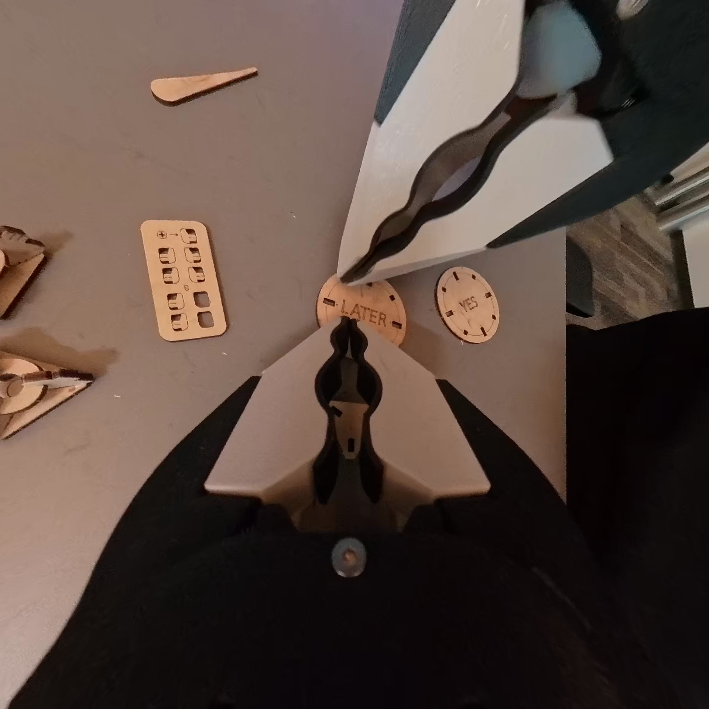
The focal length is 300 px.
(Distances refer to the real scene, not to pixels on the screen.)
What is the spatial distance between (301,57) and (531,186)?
7.12 inches

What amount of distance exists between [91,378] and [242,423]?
68 millimetres

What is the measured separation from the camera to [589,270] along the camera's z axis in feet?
1.312

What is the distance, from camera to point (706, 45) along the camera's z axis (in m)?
0.068

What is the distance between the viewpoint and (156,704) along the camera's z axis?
36 millimetres

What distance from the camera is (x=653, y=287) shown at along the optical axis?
2.016 metres

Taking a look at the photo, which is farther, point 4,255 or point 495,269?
point 495,269

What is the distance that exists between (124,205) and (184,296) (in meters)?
0.047

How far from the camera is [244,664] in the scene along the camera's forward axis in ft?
0.129

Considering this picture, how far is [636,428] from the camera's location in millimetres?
180

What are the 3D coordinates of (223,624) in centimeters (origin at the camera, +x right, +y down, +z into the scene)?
(-1.9, 3.9, 4.3)

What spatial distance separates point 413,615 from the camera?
44 millimetres

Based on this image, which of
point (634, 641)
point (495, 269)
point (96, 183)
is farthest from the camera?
point (495, 269)

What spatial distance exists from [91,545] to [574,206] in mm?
196

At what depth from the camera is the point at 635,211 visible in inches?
85.14

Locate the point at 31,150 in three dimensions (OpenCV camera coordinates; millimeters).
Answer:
(-126, -80, 116)

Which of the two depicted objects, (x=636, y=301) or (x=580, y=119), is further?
(x=636, y=301)

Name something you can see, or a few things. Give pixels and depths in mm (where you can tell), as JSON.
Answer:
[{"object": "engraved wooden disc", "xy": [360, 312]}, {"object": "grey table", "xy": [96, 153], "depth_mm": 126}]
